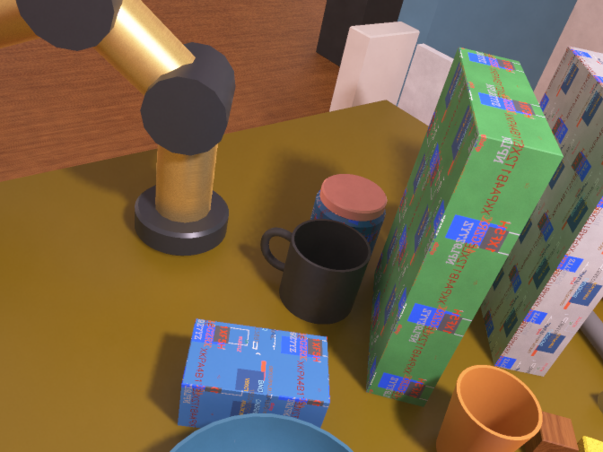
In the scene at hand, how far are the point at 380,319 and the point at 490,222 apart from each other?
19.2 centimetres

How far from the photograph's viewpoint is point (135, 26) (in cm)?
52.0

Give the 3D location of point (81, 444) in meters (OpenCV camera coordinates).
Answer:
(-0.183, 0.181, 0.456)

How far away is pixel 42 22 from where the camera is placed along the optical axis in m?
0.49

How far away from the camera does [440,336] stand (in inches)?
19.45

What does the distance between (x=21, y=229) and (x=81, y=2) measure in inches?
11.30

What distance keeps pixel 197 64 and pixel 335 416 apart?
0.37m

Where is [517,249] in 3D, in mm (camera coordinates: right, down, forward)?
(239, 26, 620)

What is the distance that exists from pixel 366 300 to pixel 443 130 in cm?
24.3

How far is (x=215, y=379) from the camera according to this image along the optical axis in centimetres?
45.9

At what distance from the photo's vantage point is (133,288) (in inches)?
23.71

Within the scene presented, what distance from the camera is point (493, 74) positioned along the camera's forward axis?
48.1cm

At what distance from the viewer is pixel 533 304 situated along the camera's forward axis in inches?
21.92

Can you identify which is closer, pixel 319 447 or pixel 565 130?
pixel 319 447

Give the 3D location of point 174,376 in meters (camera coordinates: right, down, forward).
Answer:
(-0.121, 0.143, 0.525)

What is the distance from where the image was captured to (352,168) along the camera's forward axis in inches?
35.25

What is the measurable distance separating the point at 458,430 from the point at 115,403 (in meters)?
0.30

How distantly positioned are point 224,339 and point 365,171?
0.47 m

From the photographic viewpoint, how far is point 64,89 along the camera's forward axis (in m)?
2.69
